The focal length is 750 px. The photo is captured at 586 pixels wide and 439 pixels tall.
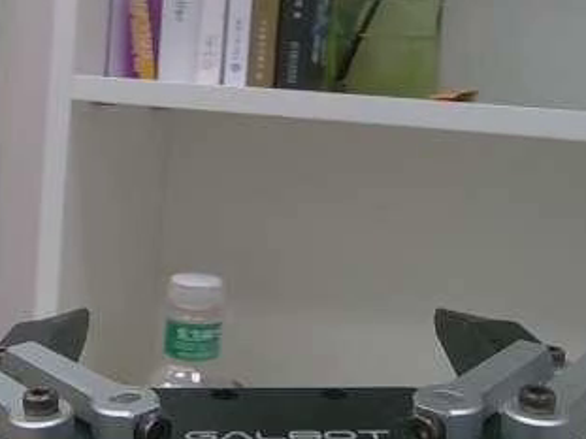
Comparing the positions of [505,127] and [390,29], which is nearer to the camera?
[505,127]

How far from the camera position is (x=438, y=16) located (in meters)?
0.582

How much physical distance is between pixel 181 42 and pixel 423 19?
190 millimetres

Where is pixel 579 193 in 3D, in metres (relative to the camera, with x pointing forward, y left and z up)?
(0.707, -0.261, 0.026)

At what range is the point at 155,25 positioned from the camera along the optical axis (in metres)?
0.559

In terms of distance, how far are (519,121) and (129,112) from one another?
32.5 centimetres

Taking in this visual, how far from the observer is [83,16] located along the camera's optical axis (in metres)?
0.518

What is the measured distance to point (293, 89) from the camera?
54.2cm

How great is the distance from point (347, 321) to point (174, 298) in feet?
0.825

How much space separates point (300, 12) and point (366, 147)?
217 millimetres

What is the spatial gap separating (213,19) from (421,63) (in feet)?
0.552

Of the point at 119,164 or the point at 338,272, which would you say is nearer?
the point at 119,164

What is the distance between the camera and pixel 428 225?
728 mm

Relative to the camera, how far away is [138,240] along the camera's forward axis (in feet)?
2.277

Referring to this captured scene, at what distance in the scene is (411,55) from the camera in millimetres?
589

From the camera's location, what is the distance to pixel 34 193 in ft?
2.589

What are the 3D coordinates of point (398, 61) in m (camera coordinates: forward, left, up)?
(0.593, -0.083, 0.127)

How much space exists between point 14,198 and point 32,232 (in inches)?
1.71

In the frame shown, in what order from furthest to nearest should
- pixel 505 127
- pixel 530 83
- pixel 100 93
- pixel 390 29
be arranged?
pixel 530 83
pixel 390 29
pixel 100 93
pixel 505 127

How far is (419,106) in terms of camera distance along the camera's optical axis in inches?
18.97

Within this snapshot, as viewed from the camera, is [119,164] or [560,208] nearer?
[119,164]

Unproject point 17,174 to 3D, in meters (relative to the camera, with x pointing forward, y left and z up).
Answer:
(0.793, 0.304, 0.050)

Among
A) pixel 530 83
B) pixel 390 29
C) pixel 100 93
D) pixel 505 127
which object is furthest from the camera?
pixel 530 83
